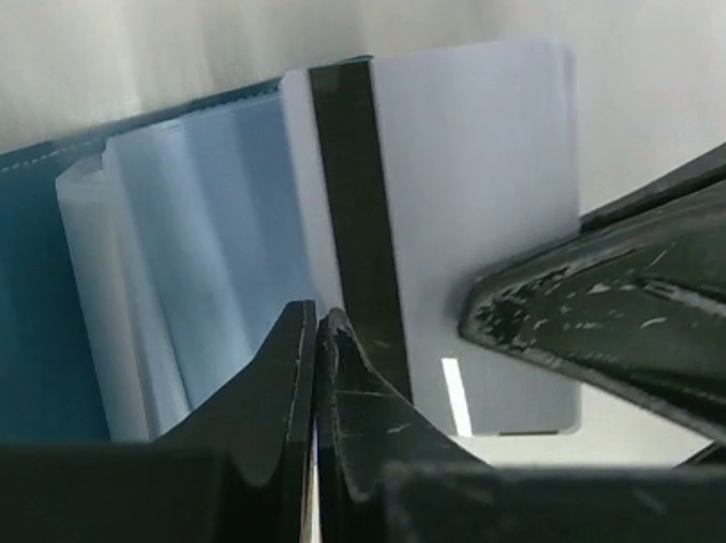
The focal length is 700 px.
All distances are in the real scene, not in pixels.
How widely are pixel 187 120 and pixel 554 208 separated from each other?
0.279 ft

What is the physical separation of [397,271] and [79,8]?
0.094 meters

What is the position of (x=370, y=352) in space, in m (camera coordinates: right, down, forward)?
(0.001, 0.017, 0.154)

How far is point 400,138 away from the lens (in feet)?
0.456

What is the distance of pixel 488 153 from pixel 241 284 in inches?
2.78

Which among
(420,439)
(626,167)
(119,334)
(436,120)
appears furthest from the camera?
(626,167)

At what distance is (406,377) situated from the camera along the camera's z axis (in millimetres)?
156

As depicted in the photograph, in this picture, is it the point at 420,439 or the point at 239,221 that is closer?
the point at 420,439

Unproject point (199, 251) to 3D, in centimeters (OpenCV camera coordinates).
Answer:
(-3.9, -0.5, 16.6)

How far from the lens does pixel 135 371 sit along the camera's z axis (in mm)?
161

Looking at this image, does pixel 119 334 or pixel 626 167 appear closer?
pixel 119 334

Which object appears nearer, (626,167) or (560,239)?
(560,239)

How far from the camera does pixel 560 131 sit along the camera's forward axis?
5.41 inches

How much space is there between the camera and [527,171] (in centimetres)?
14.0

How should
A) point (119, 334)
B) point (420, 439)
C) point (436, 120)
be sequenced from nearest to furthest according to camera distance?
point (420, 439)
point (436, 120)
point (119, 334)

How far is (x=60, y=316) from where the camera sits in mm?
153

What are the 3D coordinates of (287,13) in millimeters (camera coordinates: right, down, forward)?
(-20, -69, 182)

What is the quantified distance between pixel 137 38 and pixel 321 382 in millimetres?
104

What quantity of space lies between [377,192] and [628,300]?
53mm

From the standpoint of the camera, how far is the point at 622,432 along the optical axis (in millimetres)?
283

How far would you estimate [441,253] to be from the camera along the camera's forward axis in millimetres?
147

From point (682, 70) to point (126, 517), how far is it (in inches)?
11.65

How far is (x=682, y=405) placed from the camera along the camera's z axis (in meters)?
0.143
